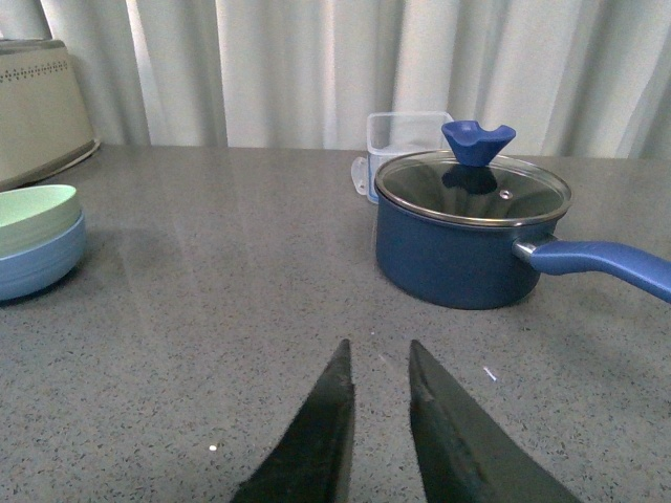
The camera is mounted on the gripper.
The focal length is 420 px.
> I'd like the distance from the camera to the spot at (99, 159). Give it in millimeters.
Approximately 716 mm.
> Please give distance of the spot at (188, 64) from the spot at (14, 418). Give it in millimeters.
It comes to 640 mm.
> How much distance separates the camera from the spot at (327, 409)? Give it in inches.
2.9 in from the camera.
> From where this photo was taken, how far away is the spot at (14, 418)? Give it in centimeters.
26.5 cm or so.
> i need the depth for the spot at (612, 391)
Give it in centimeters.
It's roughly 28.5 cm from the lens.
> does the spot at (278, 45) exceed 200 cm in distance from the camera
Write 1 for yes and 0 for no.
0
